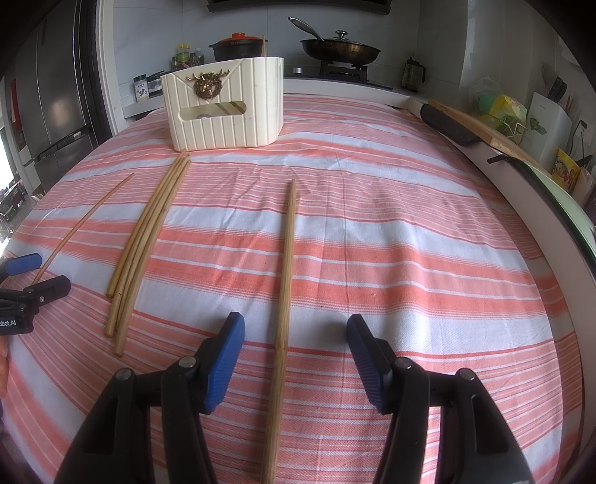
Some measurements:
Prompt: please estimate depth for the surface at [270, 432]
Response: 8.3 centimeters

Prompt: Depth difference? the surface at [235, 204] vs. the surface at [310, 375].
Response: 8.8 centimeters

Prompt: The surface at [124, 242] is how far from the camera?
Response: 16.0 centimeters

